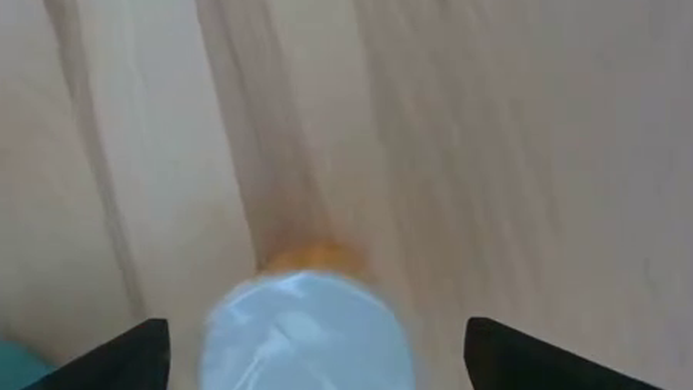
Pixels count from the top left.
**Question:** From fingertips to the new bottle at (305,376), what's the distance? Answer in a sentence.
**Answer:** Right now, the new bottle at (305,376) is 12 mm from the gripper tips.

